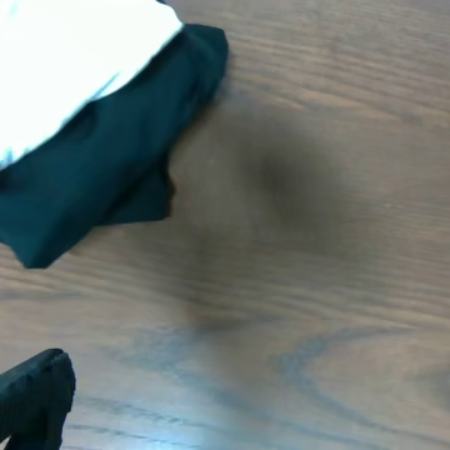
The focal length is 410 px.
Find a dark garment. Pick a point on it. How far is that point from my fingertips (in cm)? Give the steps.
Where the fingertips would meet: pixel (261, 369), depth ≈ 9.5 cm
Dark garment: pixel (89, 181), depth ≈ 24.1 cm
Ahead = object depth - fingertip depth = 24.1 - 9.5 = 14.6 cm
Right of the fingertips ≈ -10.4 cm
Down from the fingertips ≈ -6.0 cm
Total distance = √(ahead² + right² + down²) = √(14.6² + (-10.4)² + (-6.0)²) = 18.9 cm
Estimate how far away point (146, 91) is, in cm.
25.3
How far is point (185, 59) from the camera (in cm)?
26.6
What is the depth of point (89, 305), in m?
0.29
